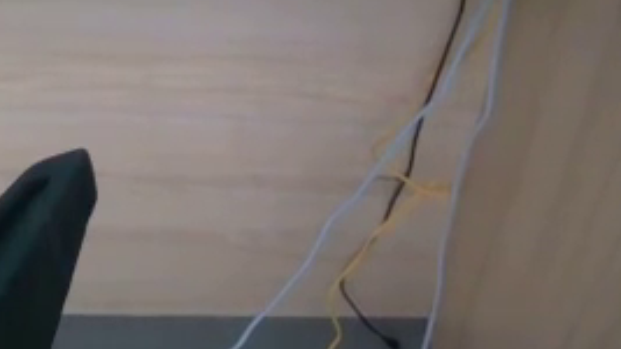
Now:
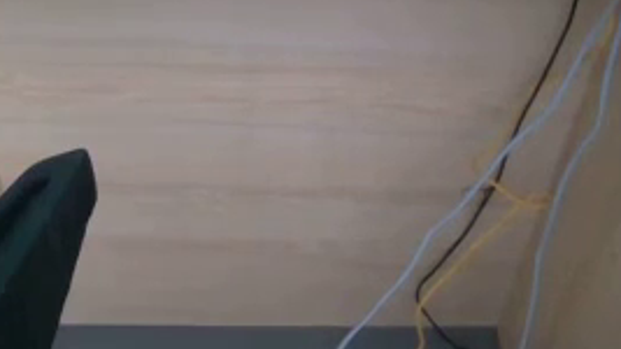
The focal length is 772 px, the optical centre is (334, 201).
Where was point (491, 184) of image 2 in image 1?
[396, 174]
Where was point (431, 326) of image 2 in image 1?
[355, 317]
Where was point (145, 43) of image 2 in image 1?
[39, 29]
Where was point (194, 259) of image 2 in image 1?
[115, 247]
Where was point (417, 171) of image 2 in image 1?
[326, 159]
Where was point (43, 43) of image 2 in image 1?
out of view
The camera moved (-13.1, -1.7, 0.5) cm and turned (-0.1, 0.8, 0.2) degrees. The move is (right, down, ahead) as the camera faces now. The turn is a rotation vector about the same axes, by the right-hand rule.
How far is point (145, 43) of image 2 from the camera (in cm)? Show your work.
In image 1: (39, 29)
Lens distortion: small
Without the rotation = (39, 29) rotated by (0.1, -0.8, -0.2) degrees = (26, 28)
Parallax in x = 26 − 145 = -119 px
Pixels from centre = 26 − 334 = -308 px
Depth = (focal length × move right − pixels from centre × move ahead) / parallax = (772 × (-13.1) − (-308) × 0.5) / (-119) = (-10113.2 − (-154)) / (-119) = -9959.2 / (-119) = 83.7 cm
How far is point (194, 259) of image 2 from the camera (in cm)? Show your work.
In image 1: (115, 247)
Lens distortion: small
Without the rotation = (115, 247) rotated by (0.1, -0.8, -0.2) degrees = (103, 247)
Parallax in x = 103 − 194 = -91 px
Pixels from centre = 103 − 334 = -231 px
Depth = (focal length × move right − pixels from centre × move ahead) / parallax = (772 × (-13.1) − (-231) × 0.5) / (-91) = (-10113.2 − (-115.5)) / (-91) = -9997.7 / (-91) = 109.9 cm
